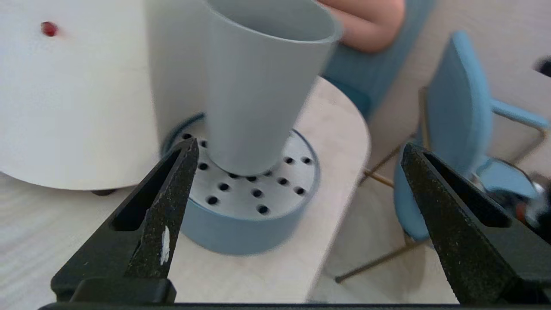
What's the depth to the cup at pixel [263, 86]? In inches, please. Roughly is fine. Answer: 6 in
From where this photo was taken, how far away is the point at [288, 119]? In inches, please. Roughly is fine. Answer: 7 in
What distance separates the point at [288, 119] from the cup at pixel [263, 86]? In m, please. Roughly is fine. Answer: 0.04 m
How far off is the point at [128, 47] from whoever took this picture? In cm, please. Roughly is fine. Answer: 15 cm
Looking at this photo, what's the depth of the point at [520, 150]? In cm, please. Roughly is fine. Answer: 110 cm
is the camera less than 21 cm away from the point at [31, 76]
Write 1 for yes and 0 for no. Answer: 1
